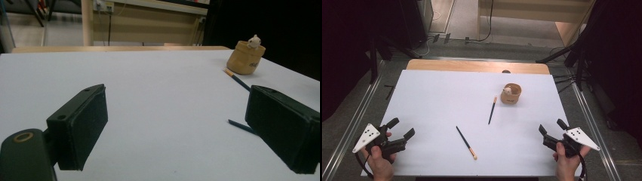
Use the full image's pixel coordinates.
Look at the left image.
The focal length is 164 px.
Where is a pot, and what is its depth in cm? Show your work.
Location: (246, 57)
Edge pixels: (234, 48), (260, 60)
Span in pixels = sqrt((260 - 234)^2 + (60 - 48)^2) = 29 px
Real span: about 7.3 cm
Distance from the camera = focal length * real span / span in pixels = 164 * 7.3 / 29 = 41.3 cm
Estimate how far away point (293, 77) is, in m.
0.507
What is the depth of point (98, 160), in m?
0.170
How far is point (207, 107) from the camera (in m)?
0.286
